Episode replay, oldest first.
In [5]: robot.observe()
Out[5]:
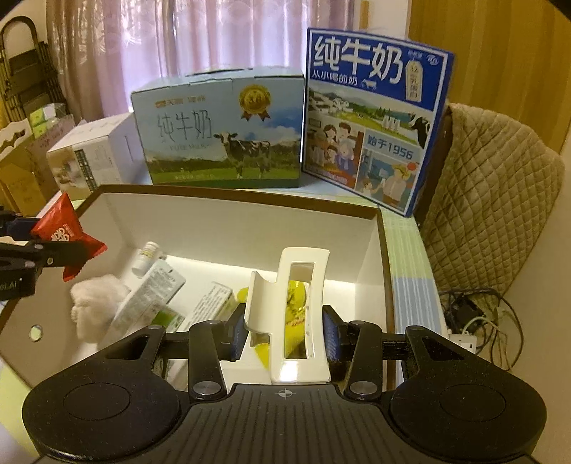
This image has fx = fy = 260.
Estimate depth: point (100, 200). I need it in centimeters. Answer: 28.8 cm from the camera.
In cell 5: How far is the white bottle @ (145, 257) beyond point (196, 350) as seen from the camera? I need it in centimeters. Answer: The gap is 24.4 cm.
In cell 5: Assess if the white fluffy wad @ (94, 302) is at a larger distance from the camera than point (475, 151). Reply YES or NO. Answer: NO
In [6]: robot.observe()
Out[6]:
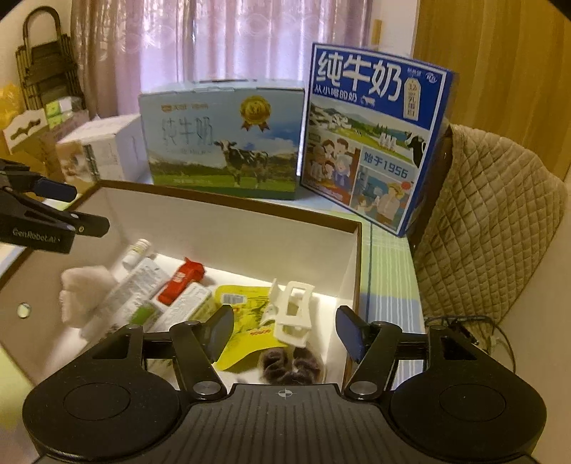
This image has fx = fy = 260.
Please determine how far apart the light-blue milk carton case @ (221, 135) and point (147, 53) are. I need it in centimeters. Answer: roughly 130.4 cm
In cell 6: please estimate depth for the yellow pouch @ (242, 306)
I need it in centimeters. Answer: Somewhere near 29.5 cm.
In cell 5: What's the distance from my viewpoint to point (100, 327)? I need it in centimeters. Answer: About 23.9 cm from the camera.
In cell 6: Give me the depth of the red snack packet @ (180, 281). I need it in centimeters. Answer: About 30.1 cm from the camera.
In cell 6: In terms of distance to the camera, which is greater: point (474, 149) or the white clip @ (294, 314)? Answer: Point (474, 149) is the more distant one.
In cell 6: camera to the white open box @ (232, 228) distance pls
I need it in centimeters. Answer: About 29.1 cm from the camera.
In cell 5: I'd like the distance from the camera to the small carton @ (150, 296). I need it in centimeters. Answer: Approximately 28.4 cm.
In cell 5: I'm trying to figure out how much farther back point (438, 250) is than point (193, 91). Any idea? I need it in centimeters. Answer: 21.1 cm farther.
